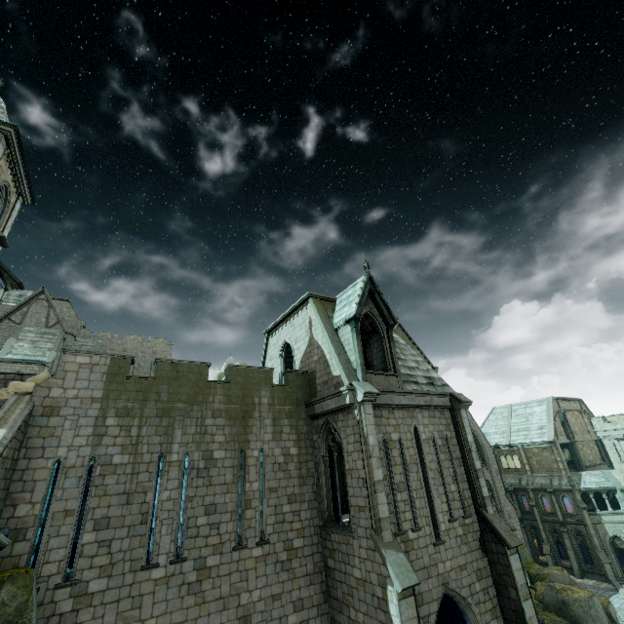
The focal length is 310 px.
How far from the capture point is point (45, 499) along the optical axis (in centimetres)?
1008

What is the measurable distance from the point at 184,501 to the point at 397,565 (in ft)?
26.4

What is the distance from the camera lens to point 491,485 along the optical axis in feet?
127

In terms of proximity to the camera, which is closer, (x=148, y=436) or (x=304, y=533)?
(x=148, y=436)

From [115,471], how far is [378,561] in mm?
9935

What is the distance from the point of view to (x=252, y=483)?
1347cm

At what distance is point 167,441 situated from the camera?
40.9 feet

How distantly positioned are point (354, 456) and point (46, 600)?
1062cm

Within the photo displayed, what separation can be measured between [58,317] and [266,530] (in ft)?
135

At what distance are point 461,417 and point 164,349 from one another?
43.8 metres

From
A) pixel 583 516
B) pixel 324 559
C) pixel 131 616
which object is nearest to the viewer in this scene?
pixel 131 616

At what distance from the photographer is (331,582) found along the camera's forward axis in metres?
12.9

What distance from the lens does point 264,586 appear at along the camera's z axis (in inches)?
475

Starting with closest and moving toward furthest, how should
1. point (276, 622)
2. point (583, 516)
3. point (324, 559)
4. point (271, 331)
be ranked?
1. point (276, 622)
2. point (324, 559)
3. point (271, 331)
4. point (583, 516)

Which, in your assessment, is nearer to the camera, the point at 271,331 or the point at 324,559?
the point at 324,559

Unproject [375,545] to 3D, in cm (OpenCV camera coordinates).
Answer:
(229, 838, 1120)

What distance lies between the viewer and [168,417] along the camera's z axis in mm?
12828

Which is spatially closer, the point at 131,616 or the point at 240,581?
the point at 131,616

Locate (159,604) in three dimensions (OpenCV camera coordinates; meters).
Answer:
(-5.06, 9.71, 10.34)

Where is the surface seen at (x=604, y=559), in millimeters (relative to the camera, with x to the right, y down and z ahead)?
(32603, 27504, 34719)

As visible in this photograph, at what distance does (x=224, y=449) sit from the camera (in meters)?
13.4

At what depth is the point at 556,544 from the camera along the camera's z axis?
41500mm

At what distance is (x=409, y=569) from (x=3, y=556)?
1264 cm
